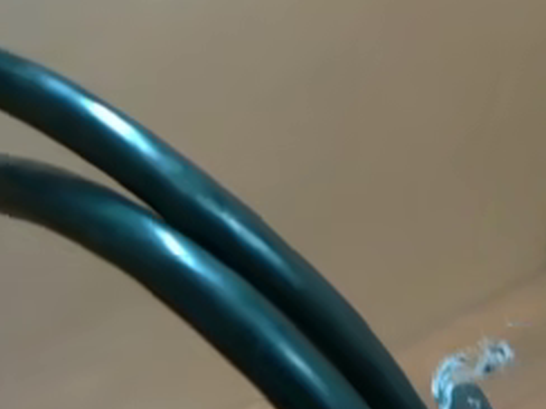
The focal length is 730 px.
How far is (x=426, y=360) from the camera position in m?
0.876

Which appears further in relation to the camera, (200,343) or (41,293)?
(200,343)

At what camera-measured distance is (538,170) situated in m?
0.957

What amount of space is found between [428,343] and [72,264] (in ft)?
1.489

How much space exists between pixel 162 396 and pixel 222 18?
14.46 inches

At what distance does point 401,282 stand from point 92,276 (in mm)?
376

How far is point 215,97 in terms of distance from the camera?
2.160 ft

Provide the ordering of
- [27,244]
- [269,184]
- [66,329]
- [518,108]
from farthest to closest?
[518,108] → [269,184] → [66,329] → [27,244]

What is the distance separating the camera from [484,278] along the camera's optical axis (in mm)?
974

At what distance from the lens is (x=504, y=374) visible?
849mm

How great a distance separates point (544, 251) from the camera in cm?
104.2

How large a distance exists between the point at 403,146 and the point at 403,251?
0.138 m

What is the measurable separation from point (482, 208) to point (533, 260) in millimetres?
173

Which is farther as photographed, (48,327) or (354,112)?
(354,112)

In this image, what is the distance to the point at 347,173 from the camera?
77.2 centimetres

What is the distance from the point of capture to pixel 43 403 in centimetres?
68.8

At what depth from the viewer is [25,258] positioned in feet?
2.070

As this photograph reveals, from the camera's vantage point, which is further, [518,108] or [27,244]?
[518,108]

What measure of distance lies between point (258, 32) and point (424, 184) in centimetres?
29.6

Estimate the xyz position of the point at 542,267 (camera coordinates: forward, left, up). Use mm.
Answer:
(1053, -405, -98)

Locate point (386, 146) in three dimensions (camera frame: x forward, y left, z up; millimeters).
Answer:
(788, -123, 63)

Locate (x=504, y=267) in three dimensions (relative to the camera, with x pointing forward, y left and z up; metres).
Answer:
(0.993, -0.324, -0.090)

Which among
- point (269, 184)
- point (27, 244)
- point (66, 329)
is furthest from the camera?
point (269, 184)
